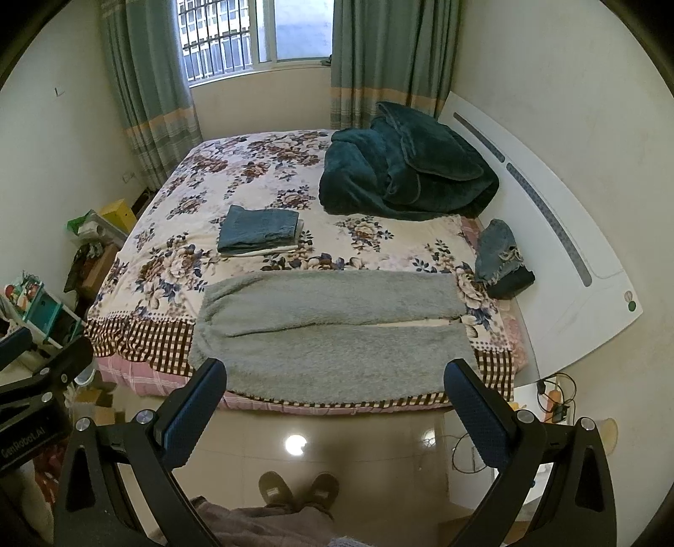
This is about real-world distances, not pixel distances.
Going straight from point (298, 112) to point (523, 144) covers 160.9 centimeters.
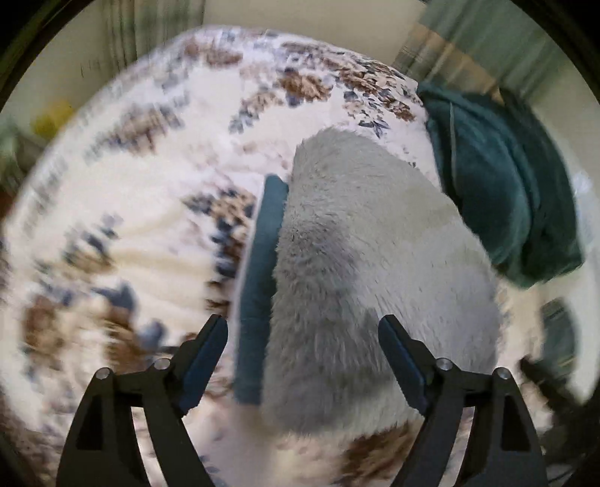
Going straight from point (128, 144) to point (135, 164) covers 6.4 centimeters.
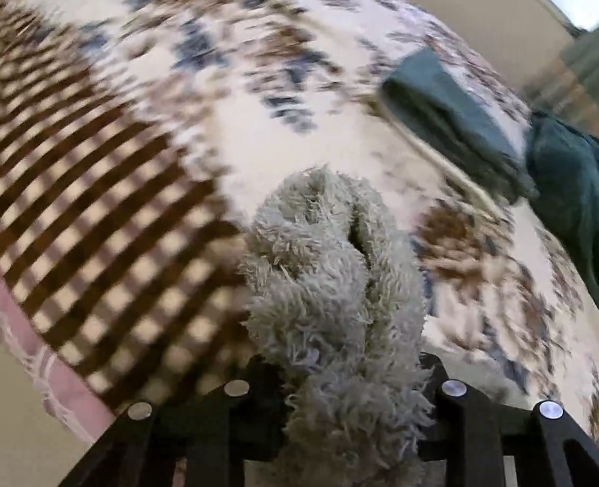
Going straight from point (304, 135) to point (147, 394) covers 30.6 centimeters.
